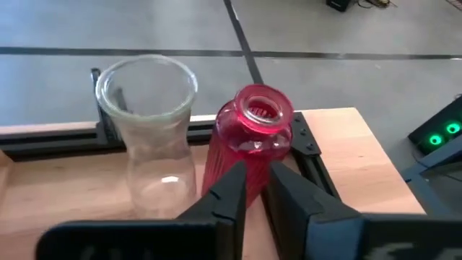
How far off are the gripper fingertips from the red ribbed vase? Tell me briefly.
About 29 millimetres from the red ribbed vase.
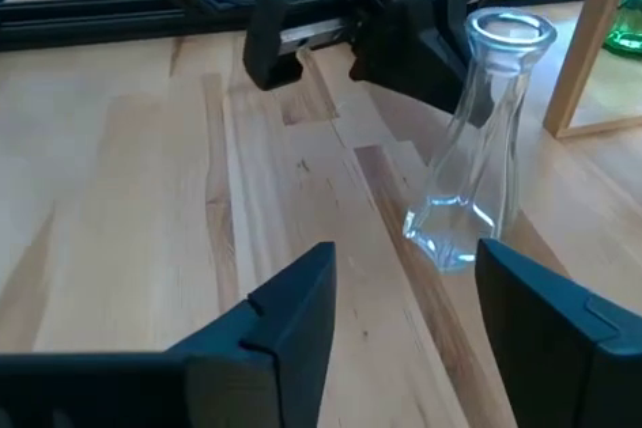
How far off are the gripper fingertips from the shelf leg? Tell me briefly.
About 248 millimetres from the shelf leg.
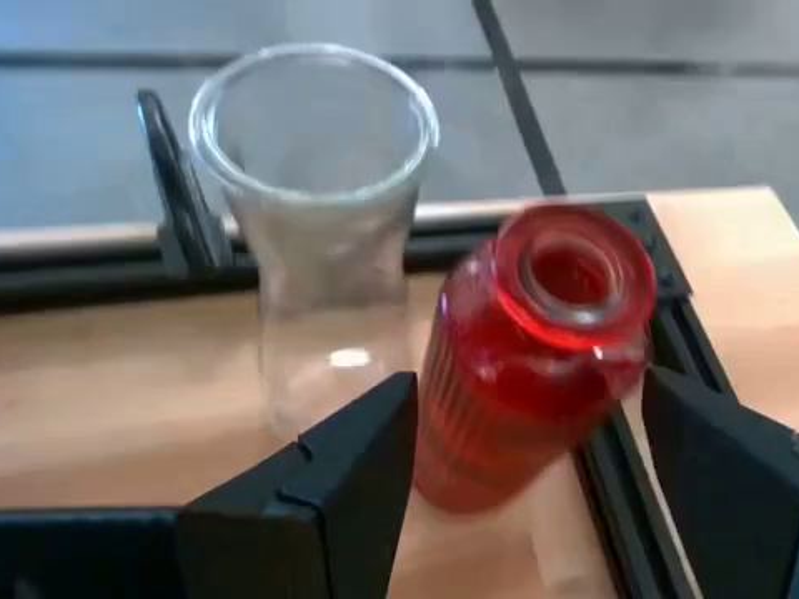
How far off are the gripper fingertips from the red vase at pixel 546,360? Tell me briefly.
About 8 millimetres from the red vase at pixel 546,360.
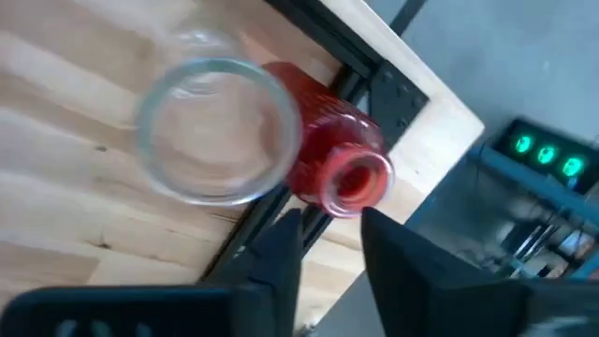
How far off are the gripper fingertips from the red vase at pixel 348,178? Tell me briefly.
About 32 millimetres from the red vase at pixel 348,178.
